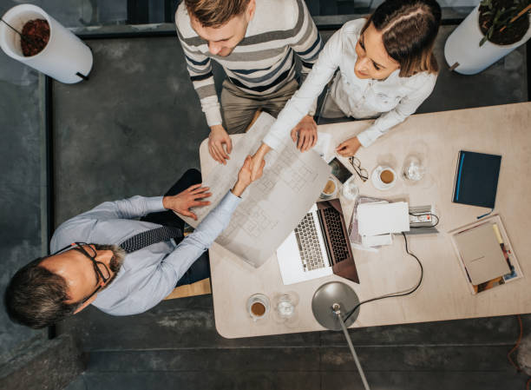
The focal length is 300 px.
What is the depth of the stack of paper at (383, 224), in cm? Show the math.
Edges: (356, 223), (409, 223)
Physical size ≈ 23.6 cm
Size in pixels = 409 - 356 = 53 px
Depth = focal length × physical size / size in pixels = 300 × 23.6 / 53 = 133.6 cm
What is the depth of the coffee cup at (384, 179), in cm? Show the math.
Edges: (371, 177), (396, 177)
Physical size ≈ 11.6 cm
Size in pixels = 396 - 371 = 25 px
Depth = focal length × physical size / size in pixels = 300 × 11.6 / 25 = 139.2 cm
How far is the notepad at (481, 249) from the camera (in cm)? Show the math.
Edges: (472, 227), (491, 280)
Physical size ≈ 24.8 cm
Size in pixels = √((491 - 472)² + (280 - 227)²) = 56 px
Depth = focal length × physical size / size in pixels = 300 × 24.8 / 56 = 132.9 cm
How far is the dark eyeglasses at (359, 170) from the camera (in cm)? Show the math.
Edges: (350, 157), (367, 180)
Physical size ≈ 13.5 cm
Size in pixels = √((367 - 350)² + (180 - 157)²) = 29 px
Depth = focal length × physical size / size in pixels = 300 × 13.5 / 29 = 139.7 cm
